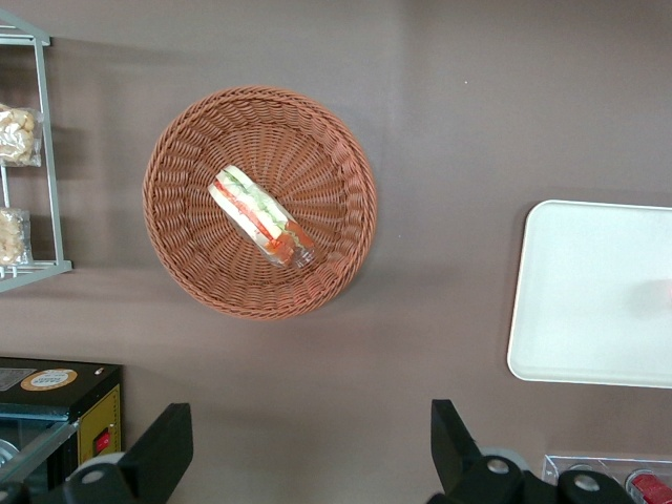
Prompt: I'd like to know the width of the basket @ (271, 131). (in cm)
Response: ~29.2 cm

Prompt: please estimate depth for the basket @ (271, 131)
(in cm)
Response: ~54.0 cm

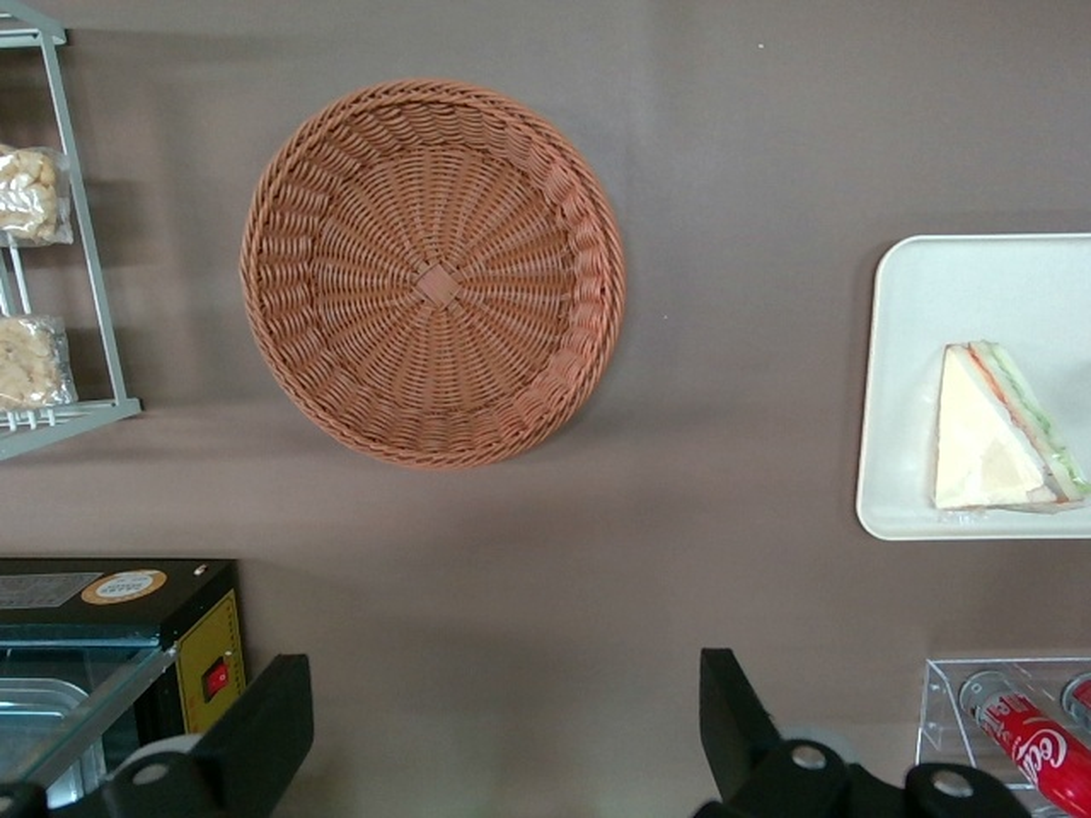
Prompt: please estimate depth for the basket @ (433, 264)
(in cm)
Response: ~54.5 cm

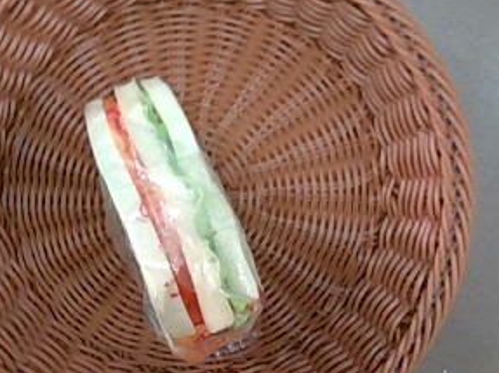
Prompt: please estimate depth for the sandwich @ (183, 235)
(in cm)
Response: ~30.1 cm

